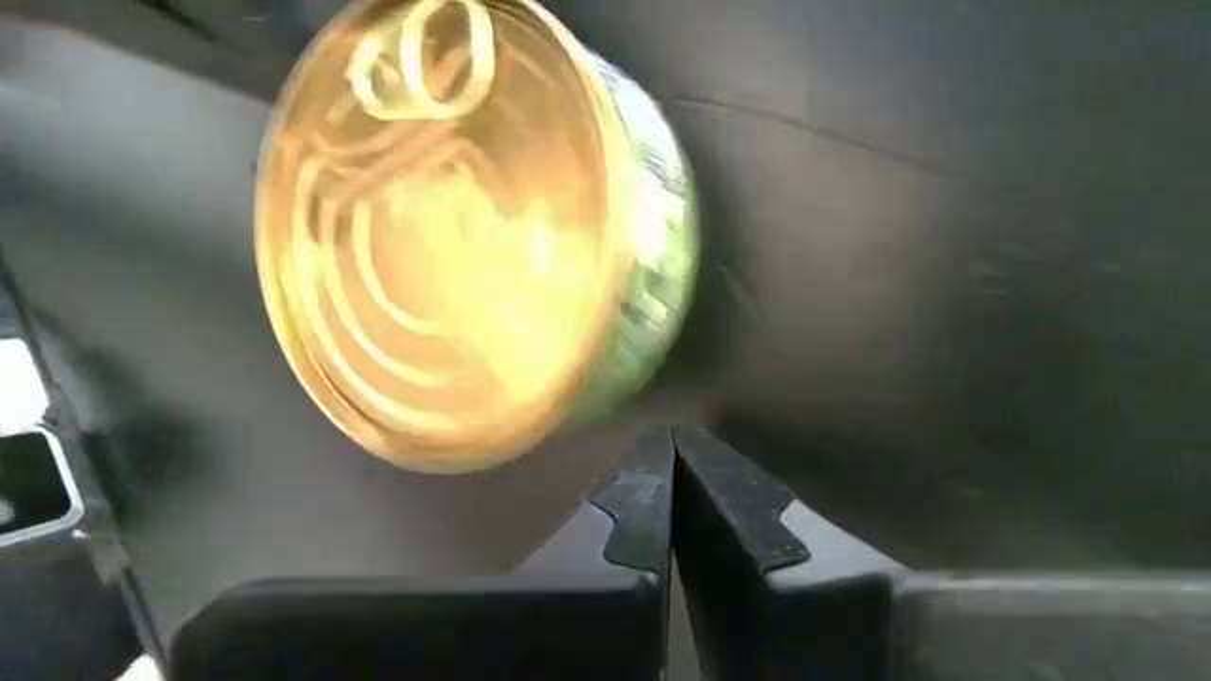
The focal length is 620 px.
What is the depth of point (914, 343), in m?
0.104
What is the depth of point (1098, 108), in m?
0.090
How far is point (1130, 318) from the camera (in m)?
0.090
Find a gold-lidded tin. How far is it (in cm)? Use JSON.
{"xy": [477, 220], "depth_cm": 10.8}
